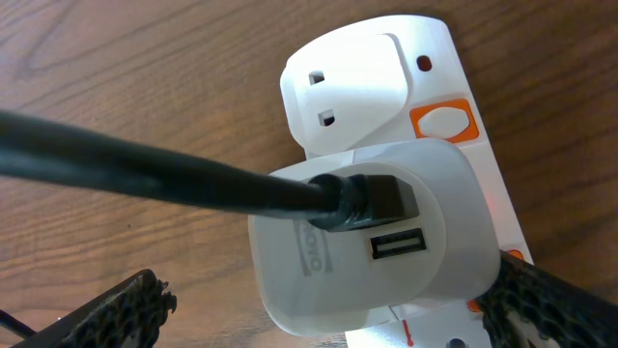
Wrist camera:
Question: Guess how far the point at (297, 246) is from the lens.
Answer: The camera's distance to the point at (297, 246) comes out to 8.6 cm.

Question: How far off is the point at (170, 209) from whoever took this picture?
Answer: The distance from the camera to the point at (170, 209) is 17.9 cm.

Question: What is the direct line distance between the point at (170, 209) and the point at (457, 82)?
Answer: The estimated distance from the point at (457, 82) to the point at (170, 209) is 15.7 cm.

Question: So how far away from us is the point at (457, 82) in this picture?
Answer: From the viewpoint of this photo, the point at (457, 82) is 11.1 cm away.

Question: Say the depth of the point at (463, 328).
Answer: From the viewpoint of this photo, the point at (463, 328) is 9.7 cm away.

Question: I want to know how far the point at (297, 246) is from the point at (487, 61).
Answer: A string stretched from the point at (297, 246) to the point at (487, 61) would measure 10.9 cm.

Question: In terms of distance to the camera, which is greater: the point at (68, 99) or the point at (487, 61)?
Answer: Of the two, the point at (68, 99) and the point at (487, 61), the farther is the point at (68, 99).

